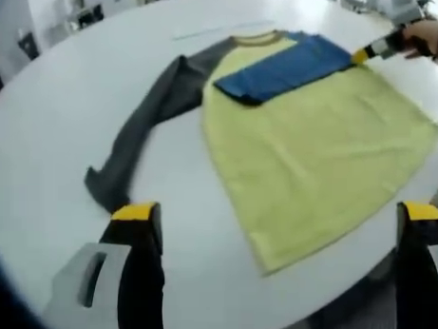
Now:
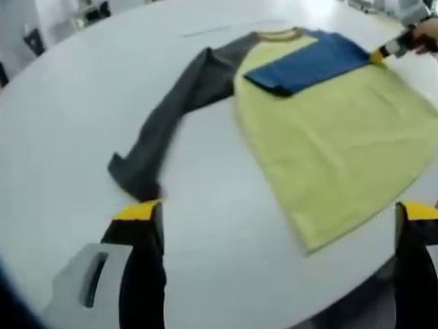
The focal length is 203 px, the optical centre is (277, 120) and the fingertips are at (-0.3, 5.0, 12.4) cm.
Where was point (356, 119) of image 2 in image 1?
[335, 125]
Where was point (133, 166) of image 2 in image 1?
[107, 179]
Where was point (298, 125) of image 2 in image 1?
[265, 136]
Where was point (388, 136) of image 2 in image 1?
[370, 143]
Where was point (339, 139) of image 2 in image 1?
[311, 150]
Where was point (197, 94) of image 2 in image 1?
[165, 106]
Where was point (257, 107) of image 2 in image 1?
[222, 118]
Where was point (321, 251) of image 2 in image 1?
[281, 272]
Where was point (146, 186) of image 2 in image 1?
[118, 201]
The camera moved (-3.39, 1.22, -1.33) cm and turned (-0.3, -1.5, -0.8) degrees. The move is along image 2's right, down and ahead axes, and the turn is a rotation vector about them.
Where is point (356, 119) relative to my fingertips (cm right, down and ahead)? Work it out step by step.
Match in image 1: (335, 125)
Lens distortion: too large to triangulate
Estimated depth ≈ 28.3 cm
Right of the camera ≈ 11.6 cm
Down from the camera ≈ -0.1 cm
Offset = (right, down, depth) − fingertips = (11.6, -0.1, 28.3) − (-0.3, 5.0, 12.4) = (11.9, -5.1, 15.9) cm
Between the fingers? no
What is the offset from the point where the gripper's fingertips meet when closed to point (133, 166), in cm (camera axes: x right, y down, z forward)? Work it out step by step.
Match in image 1: (107, 179)
Lens distortion: too large to triangulate
Estimated depth ≈ 19.3 cm
Right of the camera ≈ -17.3 cm
Down from the camera ≈ 5.5 cm
Offset = (right, down, depth) − fingertips = (-17.3, 5.5, 19.3) − (-0.3, 5.0, 12.4) = (-17.0, 0.5, 6.9) cm
Between the fingers? no
